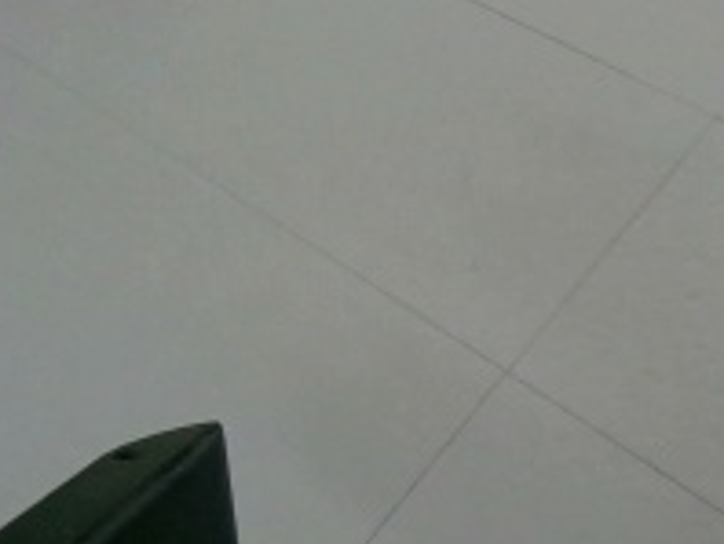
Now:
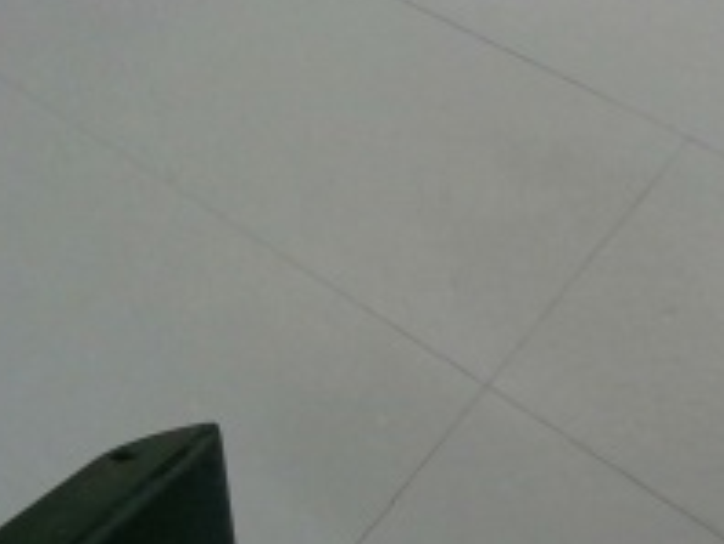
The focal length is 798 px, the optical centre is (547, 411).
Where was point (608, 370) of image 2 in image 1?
[631, 356]
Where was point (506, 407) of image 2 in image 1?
[526, 393]
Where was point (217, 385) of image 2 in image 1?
[238, 372]
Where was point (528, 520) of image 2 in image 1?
[548, 508]
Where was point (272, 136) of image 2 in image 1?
[293, 119]
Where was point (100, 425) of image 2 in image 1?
[123, 410]
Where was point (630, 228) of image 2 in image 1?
[655, 211]
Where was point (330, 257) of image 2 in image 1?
[351, 241]
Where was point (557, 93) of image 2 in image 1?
[581, 72]
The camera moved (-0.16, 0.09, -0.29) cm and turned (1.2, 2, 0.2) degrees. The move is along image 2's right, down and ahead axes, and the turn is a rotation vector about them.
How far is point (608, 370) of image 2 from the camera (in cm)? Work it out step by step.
Match in image 1: (631, 356)
Lens distortion: small
With the camera's turn undone = (631, 356) rotated by (-1.2, -2, -0.2) degrees = (603, 373)
Disparity in x = 603 - 608 = -5 px, too small to triangulate
Depth ≈ 19.4 cm
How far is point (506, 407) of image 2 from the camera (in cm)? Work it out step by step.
Match in image 1: (526, 393)
Lens distortion: small
With the camera's turn undone = (526, 393) rotated by (-1.2, -2, -0.2) degrees = (498, 410)
Disparity in x = 498 - 506 = -8 px, too small to triangulate
Depth ≈ 19.1 cm
